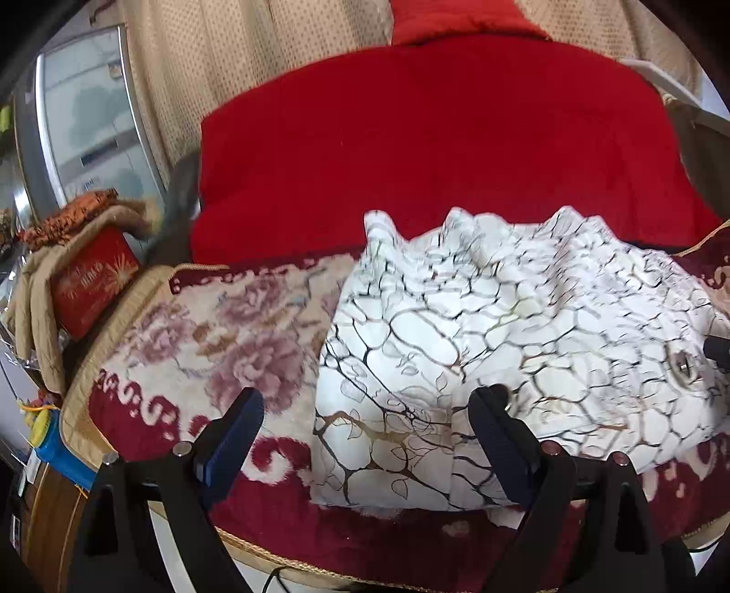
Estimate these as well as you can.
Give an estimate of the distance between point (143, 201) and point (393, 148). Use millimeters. 713 mm.
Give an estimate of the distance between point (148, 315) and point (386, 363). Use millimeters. 582 mm.
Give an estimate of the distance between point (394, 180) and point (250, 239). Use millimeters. 341 mm.
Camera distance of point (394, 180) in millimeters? 467 mm.
